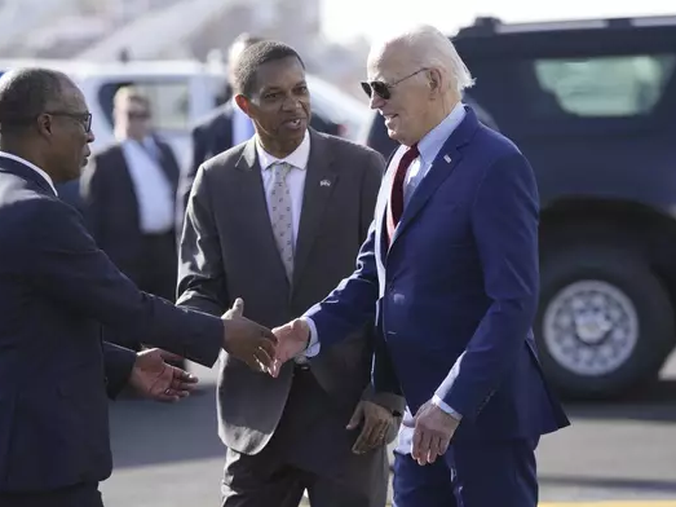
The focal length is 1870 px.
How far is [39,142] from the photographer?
4.75 metres

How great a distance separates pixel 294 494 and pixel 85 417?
44.1 inches

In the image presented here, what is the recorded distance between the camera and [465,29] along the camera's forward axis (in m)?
10.6

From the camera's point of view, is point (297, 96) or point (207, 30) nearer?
point (297, 96)

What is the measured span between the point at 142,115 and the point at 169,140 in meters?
5.79

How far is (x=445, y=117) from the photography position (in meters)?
4.85

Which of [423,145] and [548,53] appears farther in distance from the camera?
[548,53]

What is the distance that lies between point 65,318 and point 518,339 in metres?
1.13

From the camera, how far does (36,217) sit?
4626mm

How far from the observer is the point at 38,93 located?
4.73 meters

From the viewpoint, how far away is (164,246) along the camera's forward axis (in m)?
11.7

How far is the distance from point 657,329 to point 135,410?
308cm

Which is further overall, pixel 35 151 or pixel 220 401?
pixel 220 401

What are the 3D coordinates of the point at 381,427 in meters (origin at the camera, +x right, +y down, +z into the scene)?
(0.13, 0.50, 5.38)

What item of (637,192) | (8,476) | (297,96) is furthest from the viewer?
(637,192)

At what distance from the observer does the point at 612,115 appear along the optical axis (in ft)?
34.3

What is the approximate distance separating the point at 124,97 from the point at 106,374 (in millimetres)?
6744

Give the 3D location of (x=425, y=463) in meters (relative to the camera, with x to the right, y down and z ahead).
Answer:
(0.22, 0.52, 4.66)

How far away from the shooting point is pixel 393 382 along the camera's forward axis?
199 inches

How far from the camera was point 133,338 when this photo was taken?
4.96m

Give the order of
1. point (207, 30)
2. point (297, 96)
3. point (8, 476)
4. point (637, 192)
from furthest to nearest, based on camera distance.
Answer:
point (207, 30), point (637, 192), point (297, 96), point (8, 476)

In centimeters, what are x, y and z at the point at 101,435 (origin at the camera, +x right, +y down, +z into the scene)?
(-60, 46, 473)

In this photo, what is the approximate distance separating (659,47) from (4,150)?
20.8 ft
